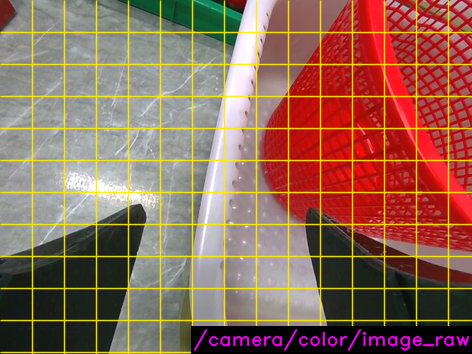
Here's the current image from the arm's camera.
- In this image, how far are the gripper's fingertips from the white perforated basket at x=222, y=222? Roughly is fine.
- 10 mm
